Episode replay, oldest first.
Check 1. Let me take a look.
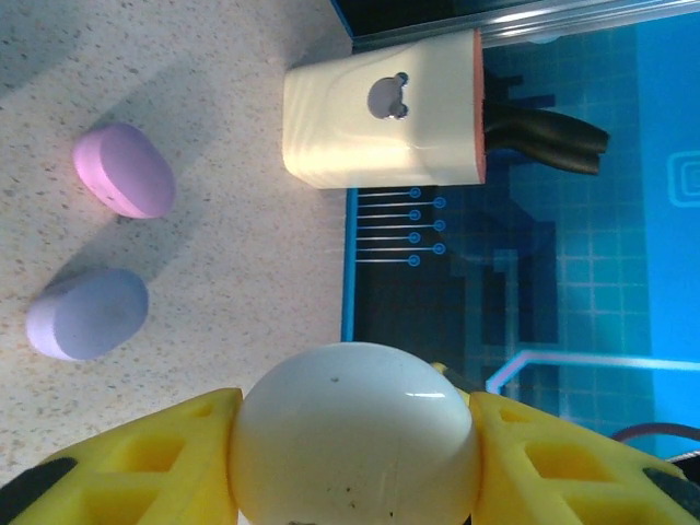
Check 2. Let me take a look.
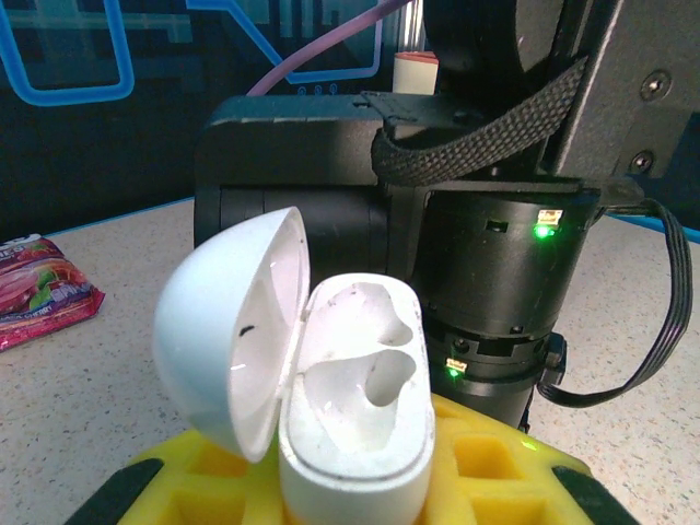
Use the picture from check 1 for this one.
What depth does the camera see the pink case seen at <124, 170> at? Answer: about 23.3 cm
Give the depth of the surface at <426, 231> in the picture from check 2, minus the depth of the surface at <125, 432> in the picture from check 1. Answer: 7.1 cm
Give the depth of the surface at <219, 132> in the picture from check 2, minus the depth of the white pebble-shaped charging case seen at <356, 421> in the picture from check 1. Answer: 3.5 cm
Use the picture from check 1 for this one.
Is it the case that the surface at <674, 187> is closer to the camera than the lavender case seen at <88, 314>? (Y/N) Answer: N
